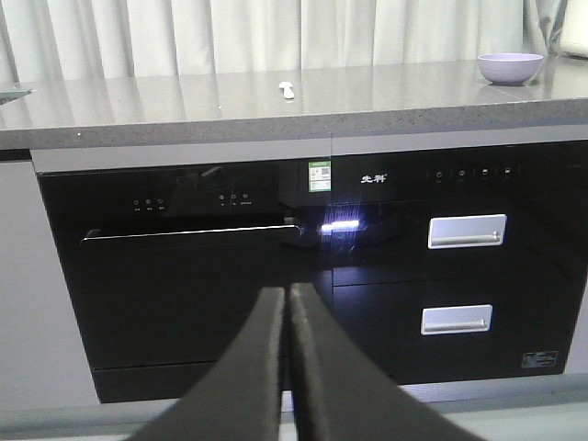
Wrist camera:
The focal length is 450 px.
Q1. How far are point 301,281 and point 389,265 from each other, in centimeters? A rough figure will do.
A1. 20

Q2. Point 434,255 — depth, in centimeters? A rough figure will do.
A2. 102

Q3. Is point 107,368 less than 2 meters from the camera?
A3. Yes.

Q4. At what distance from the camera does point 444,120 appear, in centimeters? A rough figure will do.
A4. 88

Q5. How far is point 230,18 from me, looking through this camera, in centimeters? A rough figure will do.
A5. 139

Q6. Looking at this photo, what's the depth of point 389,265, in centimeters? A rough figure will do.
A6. 102

